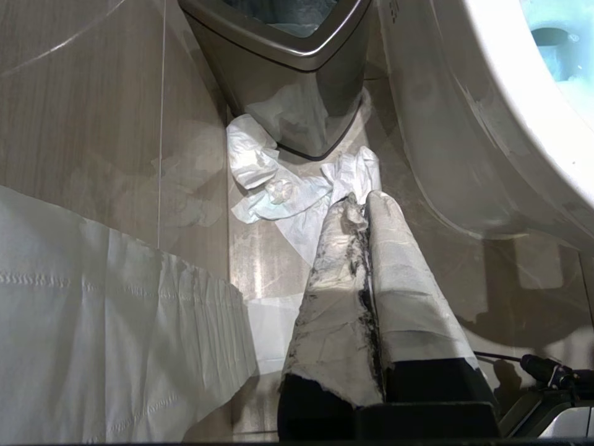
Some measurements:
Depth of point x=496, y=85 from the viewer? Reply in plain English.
The depth is 30 centimetres.

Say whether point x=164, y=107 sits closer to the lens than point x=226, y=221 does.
Yes

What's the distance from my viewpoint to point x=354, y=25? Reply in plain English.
Roughly 48 centimetres from the viewpoint.

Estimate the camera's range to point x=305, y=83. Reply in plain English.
Point x=305, y=83 sits about 50 centimetres away.

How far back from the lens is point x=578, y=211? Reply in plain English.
Close to 28 centimetres.

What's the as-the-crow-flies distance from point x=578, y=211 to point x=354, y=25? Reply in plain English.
I get 33 centimetres.

